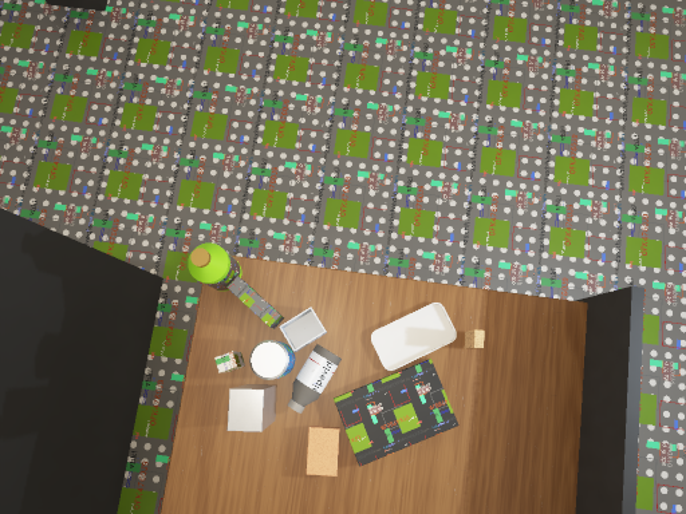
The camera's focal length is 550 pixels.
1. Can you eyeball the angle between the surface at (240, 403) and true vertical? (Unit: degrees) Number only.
90
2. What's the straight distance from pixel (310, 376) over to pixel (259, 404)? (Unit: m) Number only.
0.14
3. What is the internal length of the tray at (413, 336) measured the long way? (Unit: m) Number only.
0.15
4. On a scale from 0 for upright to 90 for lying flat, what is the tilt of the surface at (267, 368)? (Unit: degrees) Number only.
89
